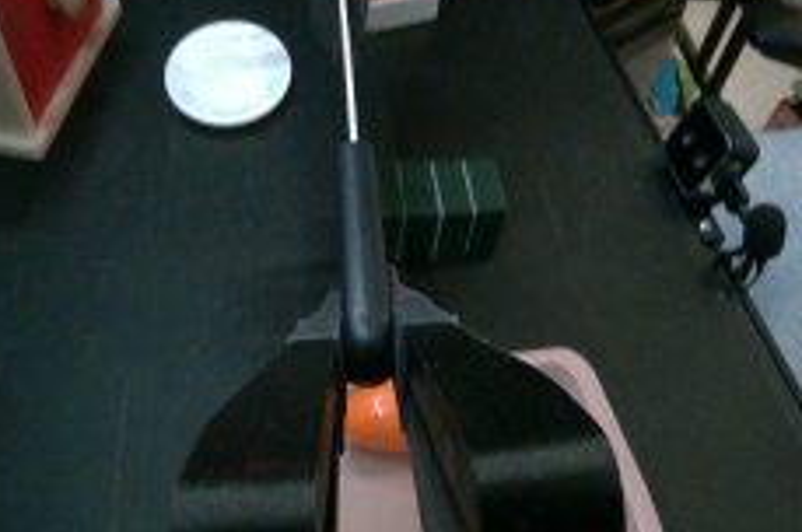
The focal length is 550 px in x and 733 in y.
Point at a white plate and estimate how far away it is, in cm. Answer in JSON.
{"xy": [222, 75], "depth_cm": 43.4}
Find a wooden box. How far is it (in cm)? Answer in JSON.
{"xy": [8, 12], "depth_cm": 33.8}
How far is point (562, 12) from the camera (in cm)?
52.6
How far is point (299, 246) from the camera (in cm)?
36.0
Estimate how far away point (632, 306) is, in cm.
35.6
